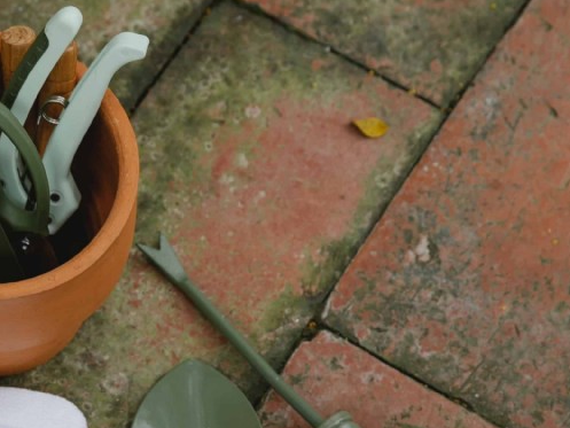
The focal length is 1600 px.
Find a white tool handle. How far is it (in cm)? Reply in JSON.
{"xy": [29, 94], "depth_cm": 87.6}
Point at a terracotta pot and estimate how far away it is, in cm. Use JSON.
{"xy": [9, 305], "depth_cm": 89.2}
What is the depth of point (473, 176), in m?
1.139
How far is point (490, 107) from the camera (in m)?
1.157
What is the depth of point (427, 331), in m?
1.097
